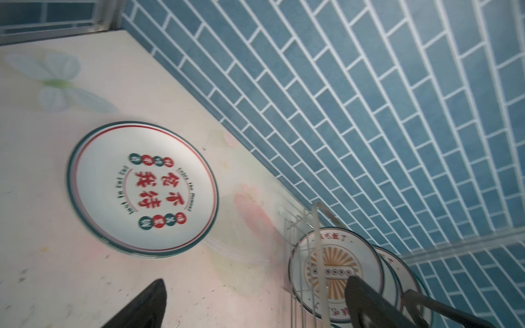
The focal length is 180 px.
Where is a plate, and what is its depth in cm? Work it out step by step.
Pixel: (143, 185)
Edge pixels: (129, 253), (155, 125)
Size in the image = sqrt((155 - 129)**2 + (253 - 125)**2) = 131 px
Physical size ~ 19.6 cm
Depth = focal length * physical size / size in the image = 180 * 19.6 / 131 = 26.9 cm
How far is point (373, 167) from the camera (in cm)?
54.3
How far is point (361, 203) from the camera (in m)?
0.640
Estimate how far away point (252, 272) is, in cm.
35.1
